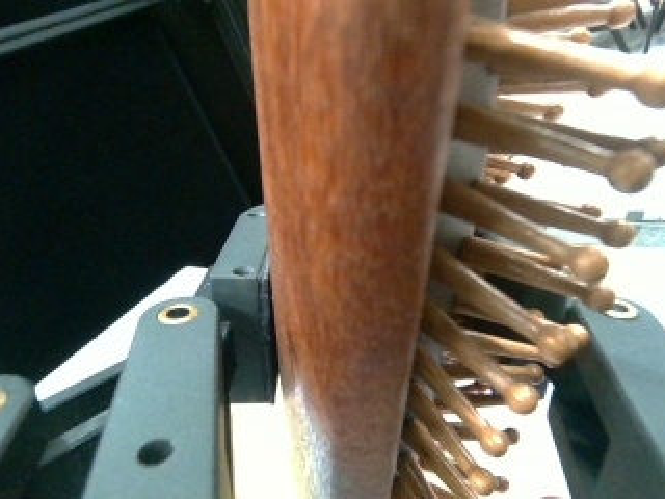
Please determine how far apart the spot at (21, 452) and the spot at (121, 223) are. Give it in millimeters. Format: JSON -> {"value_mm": 1207}
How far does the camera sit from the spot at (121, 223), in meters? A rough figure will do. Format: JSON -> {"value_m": 1.15}
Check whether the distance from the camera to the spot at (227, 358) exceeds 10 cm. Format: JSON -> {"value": false}
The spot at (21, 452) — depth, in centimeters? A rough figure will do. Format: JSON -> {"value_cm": 6}
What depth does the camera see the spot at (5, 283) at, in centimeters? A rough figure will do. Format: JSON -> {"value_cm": 100}
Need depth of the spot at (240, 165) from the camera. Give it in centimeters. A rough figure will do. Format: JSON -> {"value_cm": 138}
